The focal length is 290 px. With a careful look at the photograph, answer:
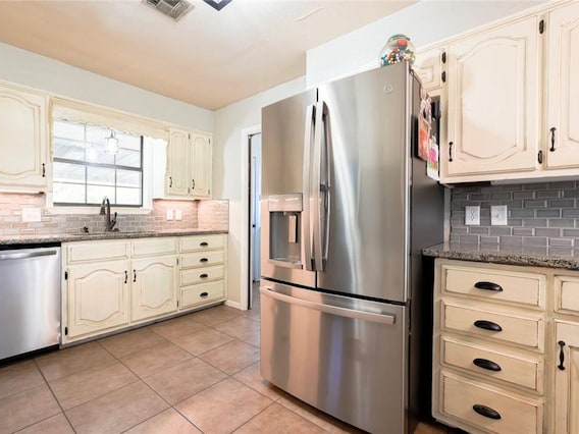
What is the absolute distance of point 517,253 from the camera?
1403mm

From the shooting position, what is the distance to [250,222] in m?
3.60

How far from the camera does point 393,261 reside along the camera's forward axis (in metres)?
1.38

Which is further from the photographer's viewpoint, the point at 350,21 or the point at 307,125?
the point at 350,21

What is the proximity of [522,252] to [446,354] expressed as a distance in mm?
635

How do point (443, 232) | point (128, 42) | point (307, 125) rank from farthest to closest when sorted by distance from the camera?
point (128, 42) > point (443, 232) > point (307, 125)

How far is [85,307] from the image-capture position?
2.54 meters

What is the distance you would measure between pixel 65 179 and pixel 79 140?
0.44 m

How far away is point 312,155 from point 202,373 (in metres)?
1.75

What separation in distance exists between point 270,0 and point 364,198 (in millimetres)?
1476

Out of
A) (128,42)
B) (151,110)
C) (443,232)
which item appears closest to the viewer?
(443,232)

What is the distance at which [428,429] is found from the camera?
5.15 ft

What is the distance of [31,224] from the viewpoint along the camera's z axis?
263cm

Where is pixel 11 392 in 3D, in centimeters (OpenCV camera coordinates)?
(-178, 113, 183)

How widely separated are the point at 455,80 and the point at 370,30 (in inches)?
32.0

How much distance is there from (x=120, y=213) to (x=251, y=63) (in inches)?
84.7

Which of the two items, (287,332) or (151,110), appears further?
(151,110)

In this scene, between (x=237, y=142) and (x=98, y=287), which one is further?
(x=237, y=142)

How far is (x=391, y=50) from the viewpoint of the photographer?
1.65 meters

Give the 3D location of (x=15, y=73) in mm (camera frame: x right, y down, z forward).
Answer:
(-2351, -1229, 2457)

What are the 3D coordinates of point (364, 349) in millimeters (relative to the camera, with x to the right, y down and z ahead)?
(373, 664, 1452)

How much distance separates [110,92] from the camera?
3.04m

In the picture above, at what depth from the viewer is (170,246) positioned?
3169 mm
